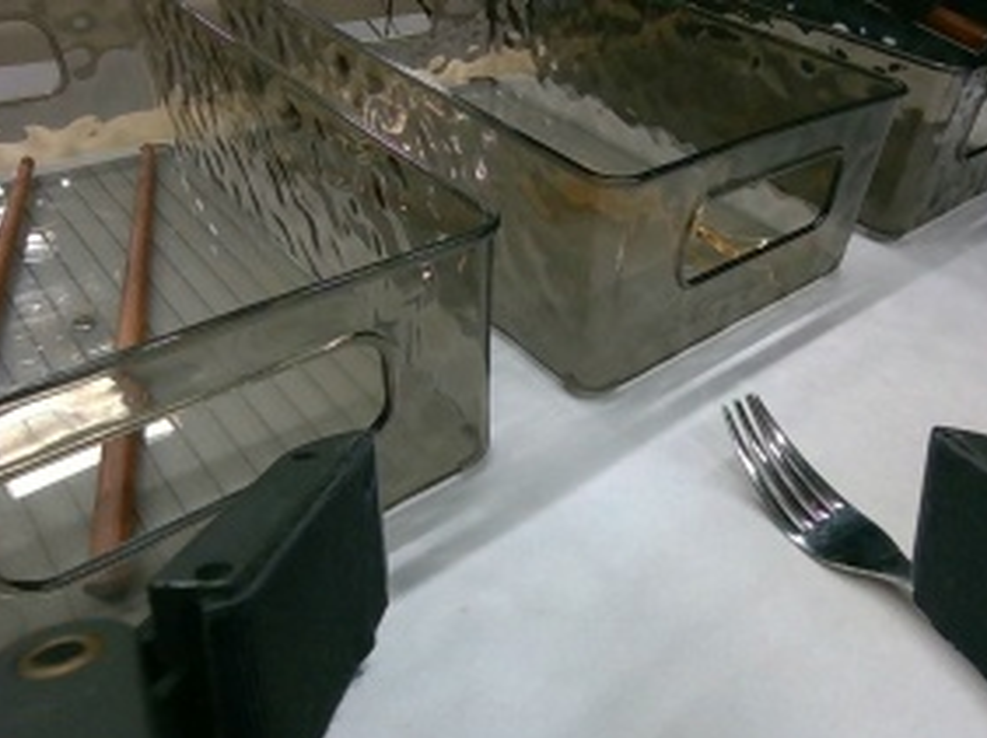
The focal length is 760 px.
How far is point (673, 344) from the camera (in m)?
0.261
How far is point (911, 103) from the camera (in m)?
0.310
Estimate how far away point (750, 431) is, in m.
0.234
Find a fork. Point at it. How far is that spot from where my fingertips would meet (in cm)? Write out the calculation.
Where the fingertips would meet: at (656, 470), depth ≈ 11.4 cm
Fork: at (824, 526), depth ≈ 21.3 cm
Ahead = object depth − fingertip depth = 21.3 − 11.4 = 9.9 cm
Right of the fingertips ≈ 5.6 cm
Down from the fingertips ≈ 2.2 cm
Straight-line distance = √(ahead² + right² + down²) = √(9.9² + 5.6² + 2.2²) = 11.6 cm
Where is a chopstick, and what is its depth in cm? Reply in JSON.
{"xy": [113, 515], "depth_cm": 18.5}
